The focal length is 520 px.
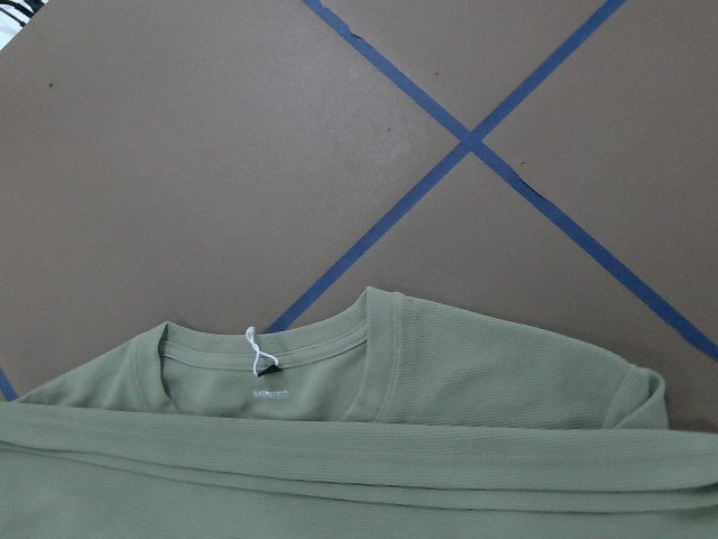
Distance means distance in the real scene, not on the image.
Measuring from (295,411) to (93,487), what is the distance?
0.165 m

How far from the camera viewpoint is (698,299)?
1.040 feet

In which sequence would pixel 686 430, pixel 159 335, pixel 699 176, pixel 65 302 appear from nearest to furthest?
pixel 686 430 → pixel 699 176 → pixel 159 335 → pixel 65 302

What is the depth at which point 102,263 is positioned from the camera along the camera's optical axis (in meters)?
0.420

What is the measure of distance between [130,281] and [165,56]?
0.199 m

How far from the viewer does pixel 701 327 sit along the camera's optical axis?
0.314m

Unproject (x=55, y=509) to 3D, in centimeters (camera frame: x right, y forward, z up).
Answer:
(-22.6, 38.3, -17.9)

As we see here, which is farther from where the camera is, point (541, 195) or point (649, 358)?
point (541, 195)

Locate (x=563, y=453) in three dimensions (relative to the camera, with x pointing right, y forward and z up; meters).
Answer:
(0.123, 0.314, -0.112)

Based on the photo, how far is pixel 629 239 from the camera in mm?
333

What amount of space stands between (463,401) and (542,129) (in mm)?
194

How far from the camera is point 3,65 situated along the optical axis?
49.4 cm

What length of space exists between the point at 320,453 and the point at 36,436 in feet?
0.757

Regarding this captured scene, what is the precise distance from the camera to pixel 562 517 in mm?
310

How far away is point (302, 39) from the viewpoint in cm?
42.2

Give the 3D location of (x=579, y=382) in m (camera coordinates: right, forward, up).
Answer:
(0.136, 0.323, -0.071)

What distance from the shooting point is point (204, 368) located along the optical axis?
1.226ft

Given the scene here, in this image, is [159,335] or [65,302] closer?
[159,335]

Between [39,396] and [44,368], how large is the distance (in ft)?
0.071

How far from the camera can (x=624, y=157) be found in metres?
0.345

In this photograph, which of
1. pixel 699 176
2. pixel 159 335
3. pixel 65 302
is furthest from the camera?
pixel 65 302

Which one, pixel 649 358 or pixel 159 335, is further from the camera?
pixel 159 335

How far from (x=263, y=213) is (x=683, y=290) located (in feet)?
0.952
